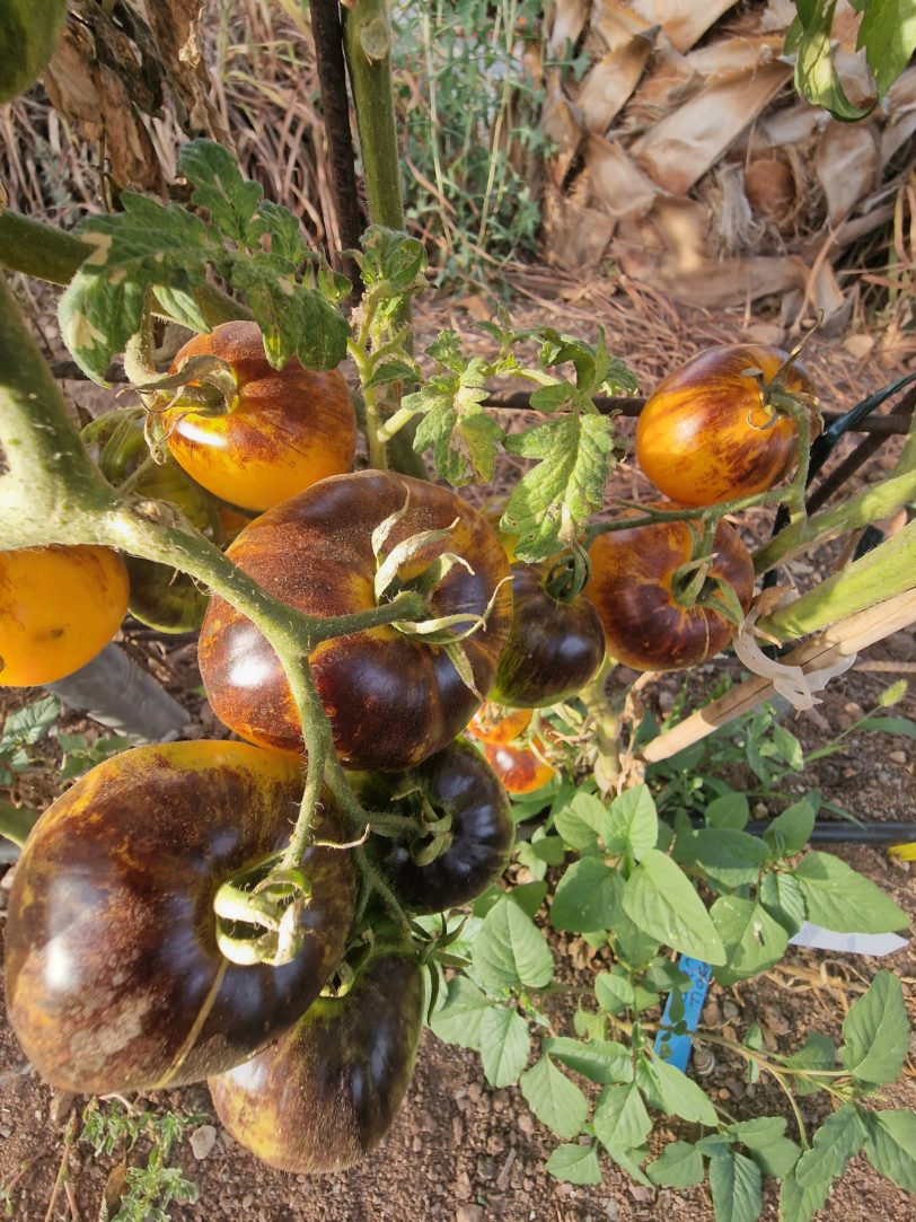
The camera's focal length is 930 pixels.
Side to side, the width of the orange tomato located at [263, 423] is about 2.4 inches.
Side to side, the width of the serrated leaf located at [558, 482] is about 1.3 inches.
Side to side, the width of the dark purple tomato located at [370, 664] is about 3.0 inches.
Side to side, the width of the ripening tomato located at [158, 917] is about 3.5 inches.
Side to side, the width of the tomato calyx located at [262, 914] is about 0.9 inches.
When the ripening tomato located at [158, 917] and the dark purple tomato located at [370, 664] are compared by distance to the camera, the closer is the ripening tomato.
